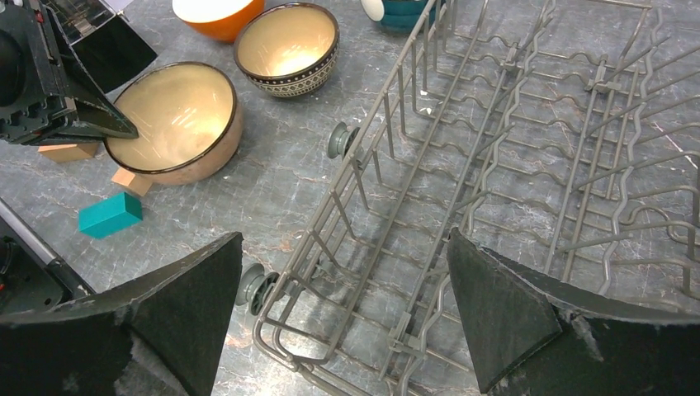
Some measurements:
### How wide does the hand have to open to take the teal block? Tell me briefly.
About 3 cm across.

### Depth estimate for the teal block, please. Tell me briefly.
35 cm, roughly.

